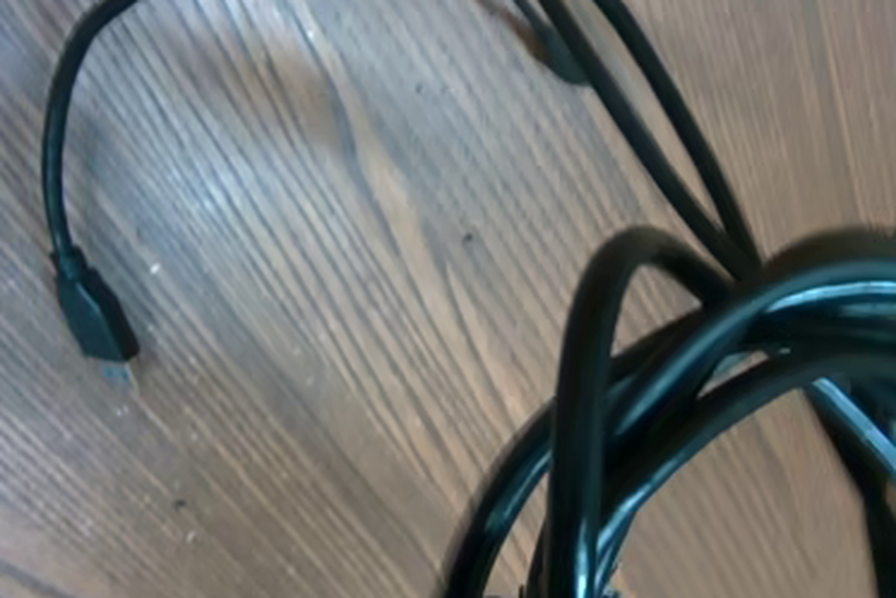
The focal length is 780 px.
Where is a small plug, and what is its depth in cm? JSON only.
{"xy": [87, 299], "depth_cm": 23.1}
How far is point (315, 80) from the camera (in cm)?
25.0
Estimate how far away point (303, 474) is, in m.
0.293
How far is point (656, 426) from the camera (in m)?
0.103
